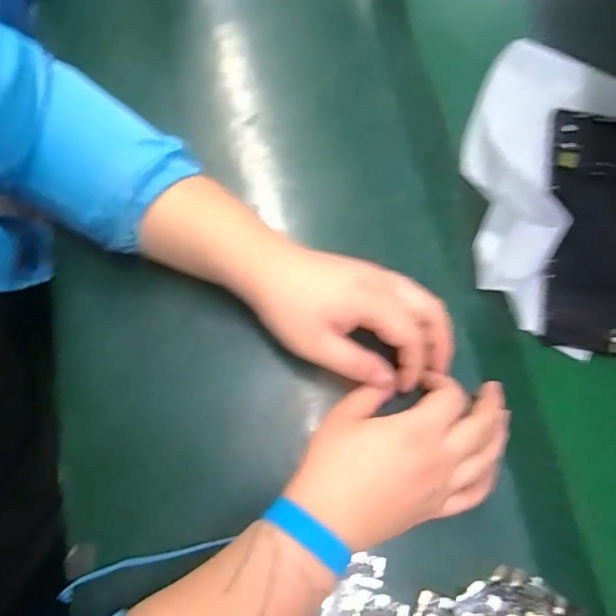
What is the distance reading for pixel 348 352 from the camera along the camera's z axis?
34.5 centimetres

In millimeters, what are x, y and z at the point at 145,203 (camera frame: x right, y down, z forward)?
(-130, -80, 367)

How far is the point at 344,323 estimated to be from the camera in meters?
0.343

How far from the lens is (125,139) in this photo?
0.384 metres

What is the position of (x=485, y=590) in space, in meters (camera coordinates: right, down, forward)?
(0.130, 0.209, 0.328)

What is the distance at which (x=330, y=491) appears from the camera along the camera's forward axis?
30.6 cm

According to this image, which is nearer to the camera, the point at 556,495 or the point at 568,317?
the point at 556,495

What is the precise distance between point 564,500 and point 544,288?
0.177m

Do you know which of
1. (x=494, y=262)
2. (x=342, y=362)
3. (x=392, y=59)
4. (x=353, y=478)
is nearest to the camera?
(x=353, y=478)

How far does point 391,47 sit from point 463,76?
1.239ft

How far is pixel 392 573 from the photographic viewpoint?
34.3cm

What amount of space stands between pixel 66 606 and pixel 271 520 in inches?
6.63

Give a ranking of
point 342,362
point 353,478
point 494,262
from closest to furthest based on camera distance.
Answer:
1. point 353,478
2. point 342,362
3. point 494,262

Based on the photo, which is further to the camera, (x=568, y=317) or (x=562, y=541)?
(x=568, y=317)

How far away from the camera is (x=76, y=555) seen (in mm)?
324

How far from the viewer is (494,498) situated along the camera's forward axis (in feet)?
1.217

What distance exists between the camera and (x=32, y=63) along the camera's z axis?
369mm

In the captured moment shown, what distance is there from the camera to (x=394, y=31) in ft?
1.711

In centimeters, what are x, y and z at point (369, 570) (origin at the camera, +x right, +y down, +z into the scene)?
(4.6, 20.0, 33.2)

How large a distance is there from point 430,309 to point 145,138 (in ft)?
0.883

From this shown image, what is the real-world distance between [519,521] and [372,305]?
8.34 inches

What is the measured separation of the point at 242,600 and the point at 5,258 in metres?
0.307

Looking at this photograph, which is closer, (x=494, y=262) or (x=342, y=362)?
(x=342, y=362)
